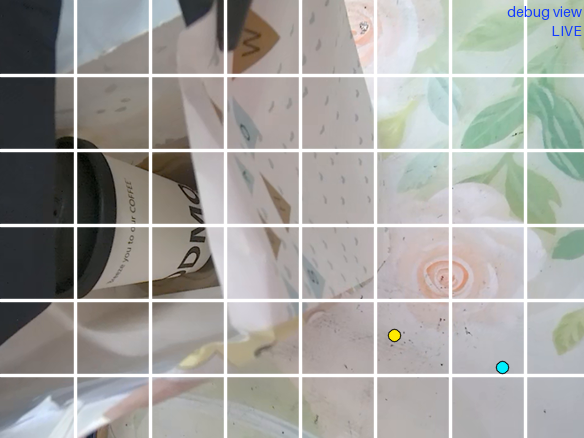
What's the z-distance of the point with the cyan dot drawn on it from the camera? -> 31.0 cm
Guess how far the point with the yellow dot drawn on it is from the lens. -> 32.4 cm
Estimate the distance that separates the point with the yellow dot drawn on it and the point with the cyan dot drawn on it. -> 7.0 cm
